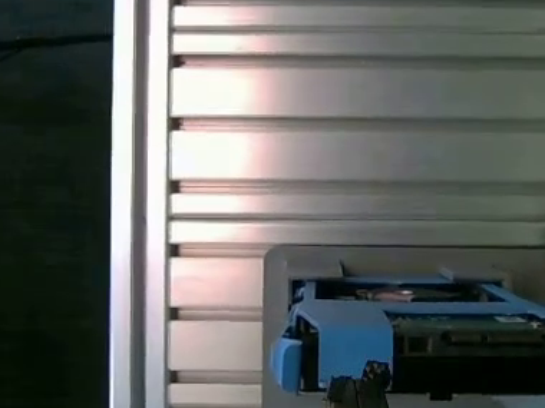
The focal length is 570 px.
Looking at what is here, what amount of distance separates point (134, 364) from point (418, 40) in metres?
0.27

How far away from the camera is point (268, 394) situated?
1.154 feet

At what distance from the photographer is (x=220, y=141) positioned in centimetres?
36.0

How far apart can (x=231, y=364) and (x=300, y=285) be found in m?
0.08

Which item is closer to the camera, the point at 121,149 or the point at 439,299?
the point at 439,299

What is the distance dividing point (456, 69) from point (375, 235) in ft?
0.38

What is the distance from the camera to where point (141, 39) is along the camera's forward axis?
1.200 feet

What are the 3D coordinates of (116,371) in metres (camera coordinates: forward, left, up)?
(0.368, 0.096, -0.105)

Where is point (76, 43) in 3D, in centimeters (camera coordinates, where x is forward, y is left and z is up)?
(121.0, 40.9, 33.8)

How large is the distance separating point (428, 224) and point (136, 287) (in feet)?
0.62

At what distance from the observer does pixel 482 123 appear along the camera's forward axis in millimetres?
345

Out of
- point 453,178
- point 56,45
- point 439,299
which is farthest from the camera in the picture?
point 56,45

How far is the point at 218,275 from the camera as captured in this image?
1.187 feet

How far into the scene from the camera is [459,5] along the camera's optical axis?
344 millimetres

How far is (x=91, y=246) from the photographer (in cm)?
121.5

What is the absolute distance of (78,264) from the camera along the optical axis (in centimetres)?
121.8

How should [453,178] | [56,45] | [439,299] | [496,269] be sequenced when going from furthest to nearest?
[56,45], [453,178], [496,269], [439,299]

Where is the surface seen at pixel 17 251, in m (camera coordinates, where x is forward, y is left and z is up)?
(1.230, 0.527, -0.097)

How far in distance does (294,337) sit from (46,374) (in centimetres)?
117.1

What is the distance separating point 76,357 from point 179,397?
947 millimetres

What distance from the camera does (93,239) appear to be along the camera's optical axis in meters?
1.21

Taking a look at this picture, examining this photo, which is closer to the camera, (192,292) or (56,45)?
(192,292)

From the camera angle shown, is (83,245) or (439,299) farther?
(83,245)
